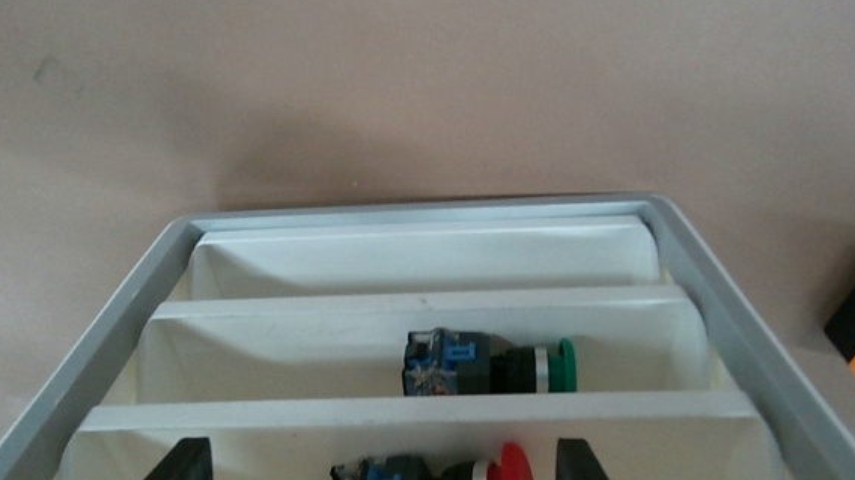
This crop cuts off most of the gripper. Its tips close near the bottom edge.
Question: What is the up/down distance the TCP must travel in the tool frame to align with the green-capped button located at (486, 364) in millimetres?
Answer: Up: 3 mm.

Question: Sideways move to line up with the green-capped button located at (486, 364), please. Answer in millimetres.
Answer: Right: 39 mm.

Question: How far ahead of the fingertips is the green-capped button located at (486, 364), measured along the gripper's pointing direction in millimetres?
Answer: 98 mm.

